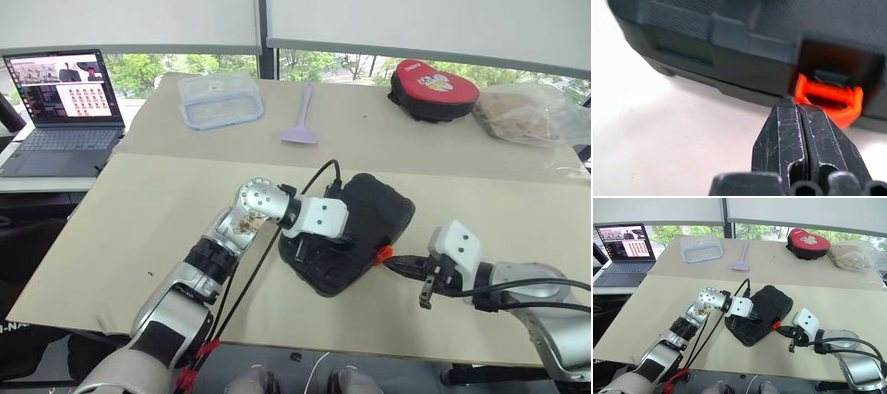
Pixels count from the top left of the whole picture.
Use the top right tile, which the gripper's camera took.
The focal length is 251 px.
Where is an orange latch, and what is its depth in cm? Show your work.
Pixel: (829, 96)
Endpoints: (794, 95), (861, 110)
Size in the image = sqrt((861 - 794)^2 + (110 - 95)^2) = 69 px
True size ≈ 3.0 cm
Distance = focal length * true size / size in the image = 251 * 3.0 / 69 = 10.9 cm
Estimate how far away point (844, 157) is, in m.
0.064
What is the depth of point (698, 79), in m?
0.138
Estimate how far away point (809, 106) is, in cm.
9.4
